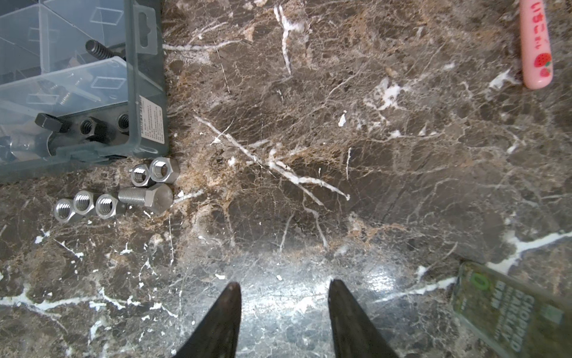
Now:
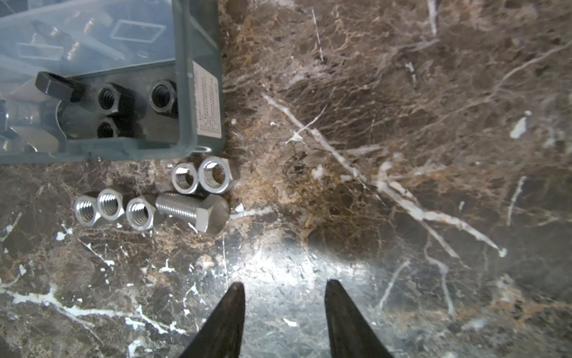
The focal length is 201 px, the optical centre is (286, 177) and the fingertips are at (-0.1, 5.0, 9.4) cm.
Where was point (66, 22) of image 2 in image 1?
[63, 80]
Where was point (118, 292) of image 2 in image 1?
[84, 279]
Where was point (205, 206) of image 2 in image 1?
[151, 188]
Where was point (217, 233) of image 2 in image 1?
[163, 213]
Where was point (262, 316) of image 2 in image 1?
[199, 275]
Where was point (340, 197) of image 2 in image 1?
[247, 176]
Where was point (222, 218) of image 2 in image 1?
[167, 201]
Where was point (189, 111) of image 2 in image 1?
[136, 123]
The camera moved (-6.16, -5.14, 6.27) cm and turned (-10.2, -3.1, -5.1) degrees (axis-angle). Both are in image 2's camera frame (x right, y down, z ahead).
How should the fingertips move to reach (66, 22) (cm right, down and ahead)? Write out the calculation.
In image 1: (63, 80)
Lens distortion: small
Corrected for the turn = (63, 80) rotated by (10.2, 3.1, 5.1) degrees = (73, 18)
Parallax in x = 73 − 66 = 7 px, too small to triangulate
Estimated depth ≈ 10.2 cm
Right of the camera ≈ -11.2 cm
Down from the camera ≈ -7.4 cm
From the fingertips = (right, down, depth) − fingertips = (-11.2, -7.4, 10.2) − (-0.1, 5.0, 9.4) = (-11.1, -12.4, 0.8) cm
If I closed now, would that point be between the fingertips? no
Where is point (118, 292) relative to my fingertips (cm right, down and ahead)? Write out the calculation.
In image 1: (84, 279)
Lens distortion: small
Corrected for the turn = (84, 279) rotated by (10.2, 3.1, 5.1) degrees = (110, 218)
Parallax in y = 218 − 292 = -74 px
Pixels from centre = 218 − 177 = 41 px
Depth = (focal length × move down − pixels from centre × move ahead) ÷ parallax = (201 × (-5.14) − 41 × 6.27) ÷ (-74) = (-1033.14 − 257.07) ÷ (-74) = -1290.21 ÷ (-74) = 17.4 cm
Right of the camera ≈ -14.6 cm
Down from the camera ≈ 9.3 cm
From the fingertips = (right, down, depth) − fingertips = (-14.6, 9.3, 17.4) − (-0.1, 5.0, 9.4) = (-14.5, 4.3, 8.0) cm
If I closed now, would that point be between the fingertips? no
